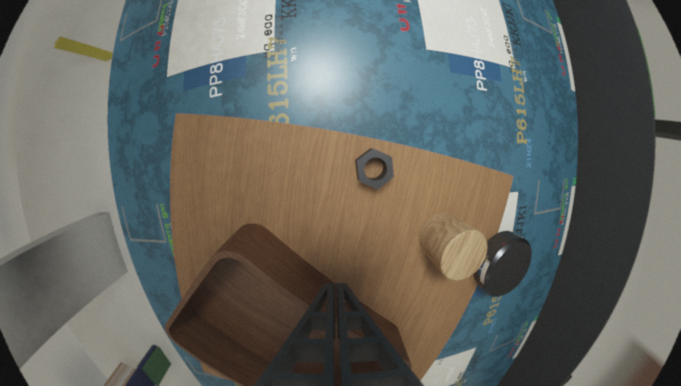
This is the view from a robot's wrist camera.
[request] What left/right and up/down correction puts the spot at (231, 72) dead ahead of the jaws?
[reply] left 10.4 cm / up 14.3 cm
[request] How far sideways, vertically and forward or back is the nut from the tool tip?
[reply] right 4.6 cm / up 3.8 cm / forward 11.6 cm
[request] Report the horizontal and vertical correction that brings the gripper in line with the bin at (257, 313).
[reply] left 9.8 cm / down 13.4 cm
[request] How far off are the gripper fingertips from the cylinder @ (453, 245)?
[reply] approximately 12.5 cm
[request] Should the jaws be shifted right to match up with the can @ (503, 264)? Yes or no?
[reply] yes
